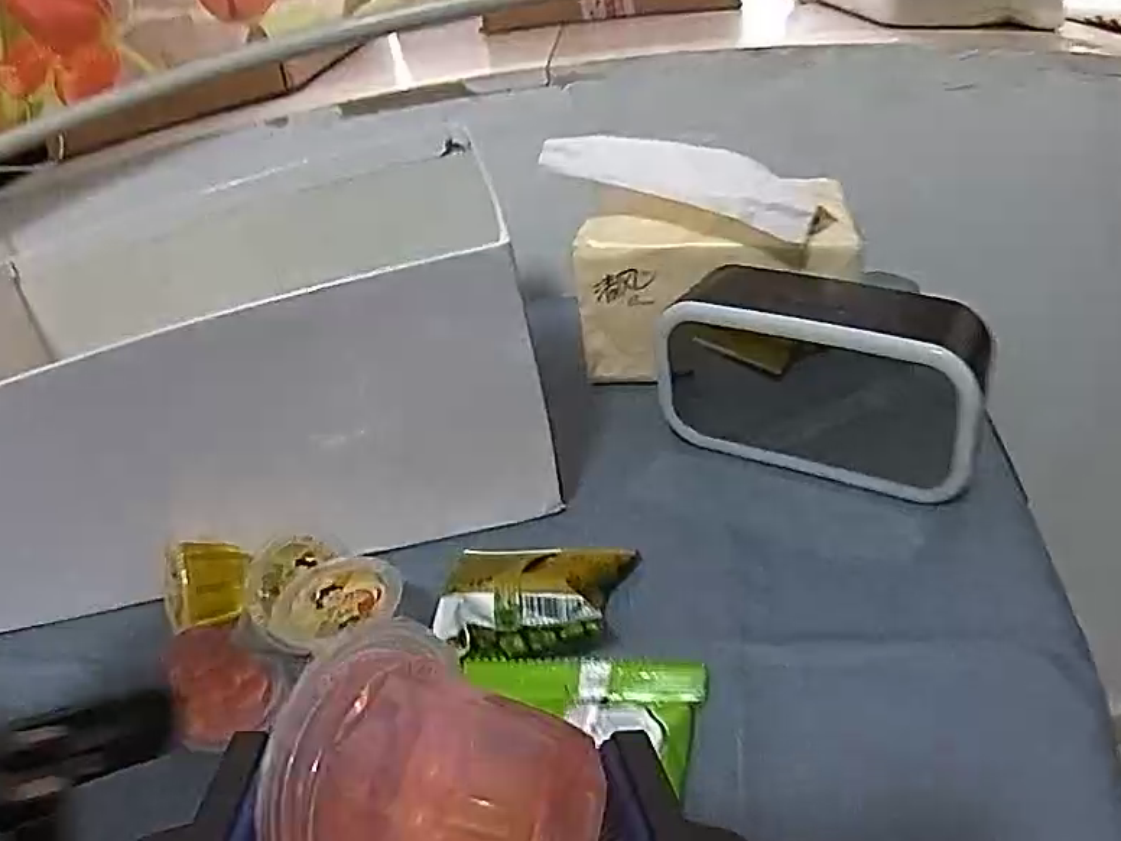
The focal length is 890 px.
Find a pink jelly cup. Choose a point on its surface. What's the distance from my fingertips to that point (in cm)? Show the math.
Where the fingertips would meet: pixel (440, 772), depth ~ 12.9 cm
Pink jelly cup: pixel (435, 802), depth ~ 10.0 cm
Forward = object depth - fingertip depth = 10.0 - 12.9 = -2.9 cm
Right of the fingertips ~ -0.1 cm
Down from the fingertips ~ -0.5 cm
Straight-line distance = sqrt(forward**2 + right**2 + down**2) = sqrt((-2.9)**2 + (-0.1)**2 + (-0.5)**2) = 2.9 cm
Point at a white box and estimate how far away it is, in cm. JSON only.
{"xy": [218, 398], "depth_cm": 32.0}
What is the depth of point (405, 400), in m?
0.328
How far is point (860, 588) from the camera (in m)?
0.292
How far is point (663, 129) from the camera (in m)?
0.512
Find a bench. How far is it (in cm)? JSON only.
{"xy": [883, 687], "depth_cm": 25.7}
